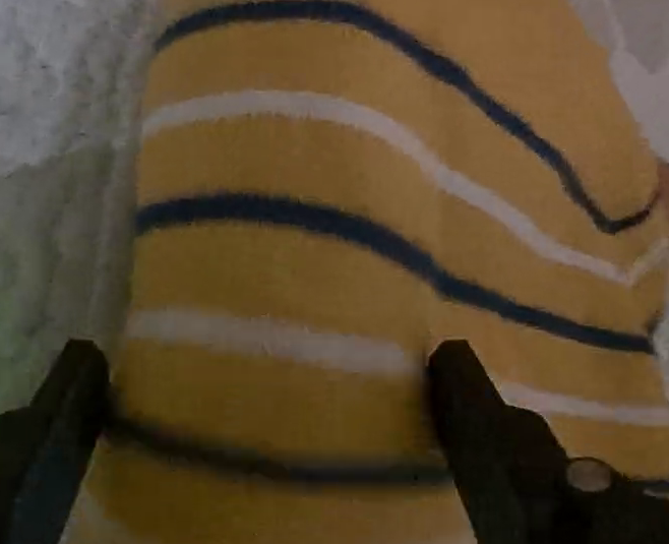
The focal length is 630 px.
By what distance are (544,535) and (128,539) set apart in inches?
2.77

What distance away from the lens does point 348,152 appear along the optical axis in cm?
11.8

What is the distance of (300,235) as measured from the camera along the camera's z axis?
4.37 inches

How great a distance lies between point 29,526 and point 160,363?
4.0 cm

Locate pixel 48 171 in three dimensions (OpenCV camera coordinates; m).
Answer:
(-0.072, -0.024, 0.145)

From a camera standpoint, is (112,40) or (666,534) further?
(112,40)

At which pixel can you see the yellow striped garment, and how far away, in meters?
(376, 135), 0.123 meters

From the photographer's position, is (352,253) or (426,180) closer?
(352,253)

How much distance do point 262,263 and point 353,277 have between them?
0.02 m

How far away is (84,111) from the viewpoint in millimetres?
151

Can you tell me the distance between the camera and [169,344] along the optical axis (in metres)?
0.11

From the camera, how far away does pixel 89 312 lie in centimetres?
14.9

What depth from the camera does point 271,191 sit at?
0.366 feet

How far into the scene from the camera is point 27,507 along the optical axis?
0.07 meters

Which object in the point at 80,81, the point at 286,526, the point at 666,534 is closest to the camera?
the point at 666,534

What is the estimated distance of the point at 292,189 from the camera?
0.11m

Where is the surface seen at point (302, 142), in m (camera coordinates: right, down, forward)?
(-0.006, -0.024, 0.114)

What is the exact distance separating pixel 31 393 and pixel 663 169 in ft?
1.22
